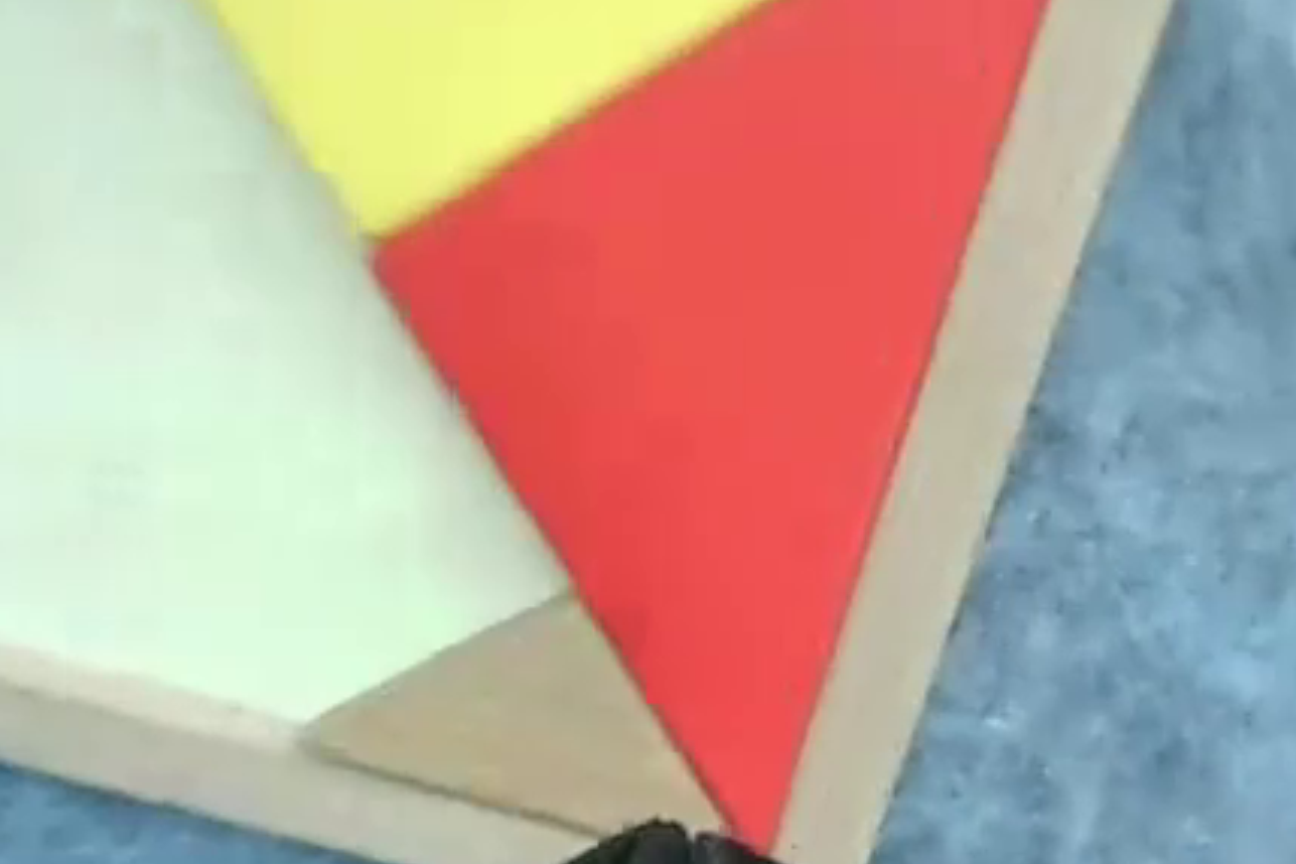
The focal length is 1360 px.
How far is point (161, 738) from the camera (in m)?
0.139
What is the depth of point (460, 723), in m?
0.136
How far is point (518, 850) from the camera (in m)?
0.141
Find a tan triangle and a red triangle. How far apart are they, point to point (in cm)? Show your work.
Tan triangle: at (524, 720), depth ≈ 13.6 cm
Red triangle: at (678, 312), depth ≈ 11.8 cm
Difference in the image plane ≈ 4.1 cm
Depth difference = 13.6 − 11.8 = 1.8 cm
Straight-line distance = √(difference in the image plane² + depth difference²) = √(4.1² + 1.8²) = 4.5 cm
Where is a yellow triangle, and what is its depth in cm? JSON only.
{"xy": [424, 25], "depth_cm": 11.1}
